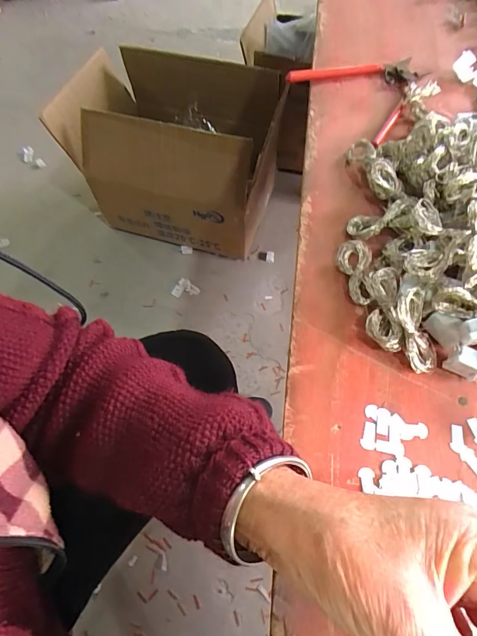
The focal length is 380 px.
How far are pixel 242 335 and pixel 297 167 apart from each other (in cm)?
54.5

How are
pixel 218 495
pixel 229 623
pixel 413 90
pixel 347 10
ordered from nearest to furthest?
pixel 218 495 < pixel 413 90 < pixel 347 10 < pixel 229 623

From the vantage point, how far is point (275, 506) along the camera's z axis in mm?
171

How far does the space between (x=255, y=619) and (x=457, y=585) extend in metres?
0.641

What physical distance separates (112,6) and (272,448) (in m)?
2.070

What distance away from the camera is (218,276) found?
38.31 inches

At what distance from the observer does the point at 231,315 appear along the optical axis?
907 millimetres

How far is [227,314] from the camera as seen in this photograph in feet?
2.980

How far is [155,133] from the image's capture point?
773 millimetres

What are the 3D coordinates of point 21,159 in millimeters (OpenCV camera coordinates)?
(-664, -486, 1182)

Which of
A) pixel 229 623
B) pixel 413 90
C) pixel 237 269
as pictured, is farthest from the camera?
pixel 237 269

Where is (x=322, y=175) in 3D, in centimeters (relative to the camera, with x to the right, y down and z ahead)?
(7.9, -13.4, 36.2)

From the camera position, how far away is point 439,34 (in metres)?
0.463

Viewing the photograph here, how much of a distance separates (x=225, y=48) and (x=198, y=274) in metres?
0.953

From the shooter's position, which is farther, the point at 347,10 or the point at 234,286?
the point at 234,286

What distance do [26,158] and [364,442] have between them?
131.5 cm

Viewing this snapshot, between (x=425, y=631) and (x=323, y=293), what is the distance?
209 mm

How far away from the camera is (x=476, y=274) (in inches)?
10.02

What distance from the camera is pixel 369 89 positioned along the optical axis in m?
0.411

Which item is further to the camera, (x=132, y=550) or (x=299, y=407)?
(x=132, y=550)

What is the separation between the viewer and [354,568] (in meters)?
0.145

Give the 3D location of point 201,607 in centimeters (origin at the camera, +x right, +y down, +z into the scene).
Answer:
(-6.2, 49.1, 64.8)

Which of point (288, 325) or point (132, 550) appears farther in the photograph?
point (288, 325)
